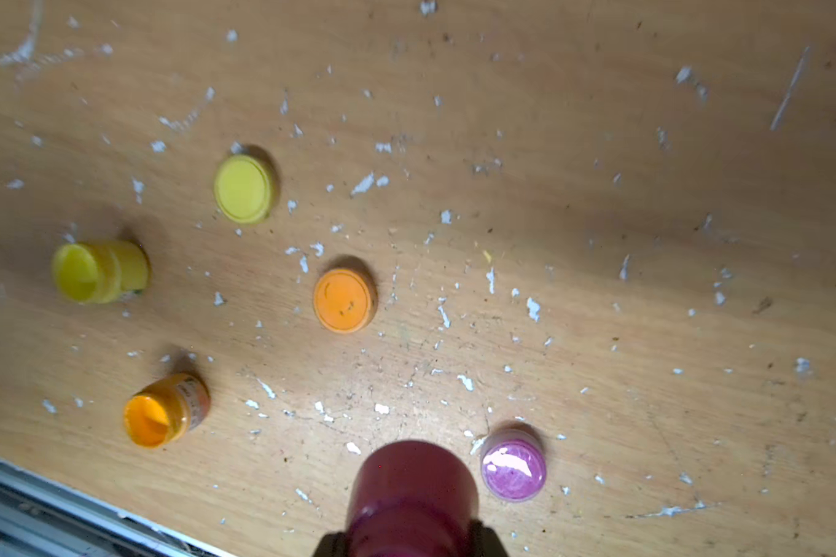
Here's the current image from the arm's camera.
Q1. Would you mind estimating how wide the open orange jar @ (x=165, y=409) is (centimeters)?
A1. 3.3 centimeters

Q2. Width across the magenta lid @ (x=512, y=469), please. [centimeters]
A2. 3.3 centimeters

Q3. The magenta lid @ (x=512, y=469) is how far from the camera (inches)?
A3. 8.3 inches

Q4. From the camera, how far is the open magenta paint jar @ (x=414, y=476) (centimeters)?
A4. 9.0 centimeters

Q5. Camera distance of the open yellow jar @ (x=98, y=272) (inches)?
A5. 8.6 inches

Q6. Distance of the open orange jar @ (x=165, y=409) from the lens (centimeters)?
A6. 22.4 centimeters

